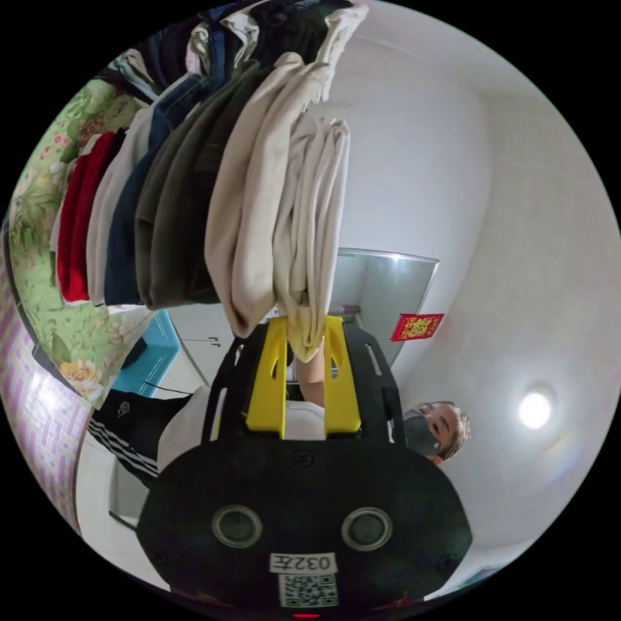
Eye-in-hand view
Q1. Distance, point (173, 290) to point (259, 400)?
A. 109 mm
B. 54 mm
C. 220 mm
A1. A. 109 mm

Q2. depth from camera for point (259, 400)
A. 33 mm
B. 69 mm
A2. B. 69 mm

Q3. How far into the scene is point (328, 462), counting from the camera?
A. 45 mm
B. 91 mm
A3. A. 45 mm

Q4. Does point (260, 428) fall at a range of less than 40 mm from the camera?
A. Yes
B. No
A4. B. No

Q5. Camera-to-point (173, 290) range?
A. 113 mm
B. 230 mm
C. 56 mm
D. 27 mm
A5. A. 113 mm

Q6. From where the camera is, is point (163, 273) the more distant one compared to point (268, 464)?
A. Yes
B. No
A6. A. Yes

Q7. Estimate the distance that separates point (268, 464) and point (328, 462).
A. 40 mm
B. 19 mm
A7. B. 19 mm

